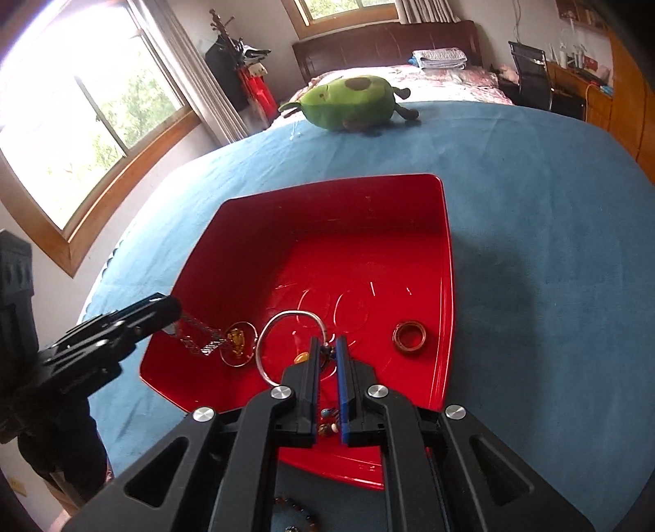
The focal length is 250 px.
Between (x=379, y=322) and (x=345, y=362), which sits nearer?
(x=345, y=362)

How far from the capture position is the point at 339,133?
1.416 feet

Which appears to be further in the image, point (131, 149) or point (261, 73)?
point (261, 73)

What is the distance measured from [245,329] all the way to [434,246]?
210 millimetres

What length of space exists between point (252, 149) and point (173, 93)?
1728 millimetres

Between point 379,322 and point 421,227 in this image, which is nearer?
point 379,322

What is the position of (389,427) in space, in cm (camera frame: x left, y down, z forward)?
(-1.7, 4.1, 5.9)

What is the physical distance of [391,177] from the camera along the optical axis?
0.671ft

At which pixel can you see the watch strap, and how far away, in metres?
(201,340), 0.228 metres

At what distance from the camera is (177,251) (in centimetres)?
39.4

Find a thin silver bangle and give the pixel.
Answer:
(259,348)

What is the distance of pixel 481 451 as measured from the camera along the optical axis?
47 mm

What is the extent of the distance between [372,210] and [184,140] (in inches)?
74.19

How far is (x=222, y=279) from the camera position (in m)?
0.284

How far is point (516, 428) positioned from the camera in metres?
0.121

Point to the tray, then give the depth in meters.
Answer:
[328, 229], 0.280 meters

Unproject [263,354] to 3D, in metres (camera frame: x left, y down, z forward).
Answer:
(0.061, 0.071, 0.228)

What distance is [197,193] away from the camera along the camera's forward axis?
1.677ft

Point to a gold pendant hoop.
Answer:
(238,342)

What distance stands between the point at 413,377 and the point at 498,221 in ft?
0.605

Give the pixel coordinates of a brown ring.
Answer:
(409, 337)

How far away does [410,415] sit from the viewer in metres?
0.062
